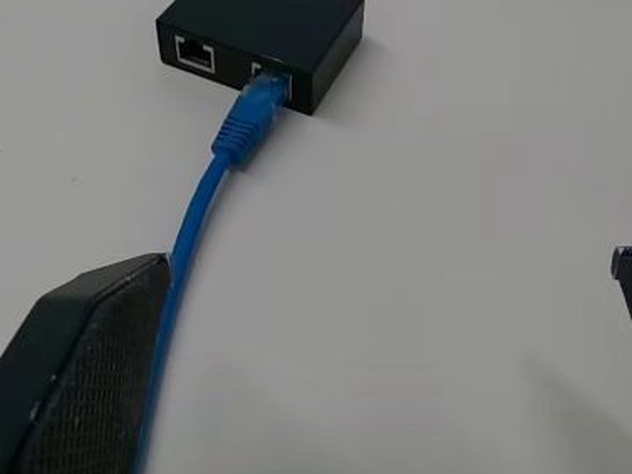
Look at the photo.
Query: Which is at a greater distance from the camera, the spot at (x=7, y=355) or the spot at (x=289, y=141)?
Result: The spot at (x=289, y=141)
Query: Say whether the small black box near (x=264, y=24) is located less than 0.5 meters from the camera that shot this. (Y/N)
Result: Y
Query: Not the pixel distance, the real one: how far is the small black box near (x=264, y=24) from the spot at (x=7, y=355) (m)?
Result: About 0.156 meters
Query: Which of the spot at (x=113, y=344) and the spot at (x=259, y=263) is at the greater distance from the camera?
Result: The spot at (x=259, y=263)
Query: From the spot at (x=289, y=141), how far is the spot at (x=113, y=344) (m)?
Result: About 0.127 meters
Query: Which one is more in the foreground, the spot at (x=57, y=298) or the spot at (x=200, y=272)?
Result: The spot at (x=57, y=298)
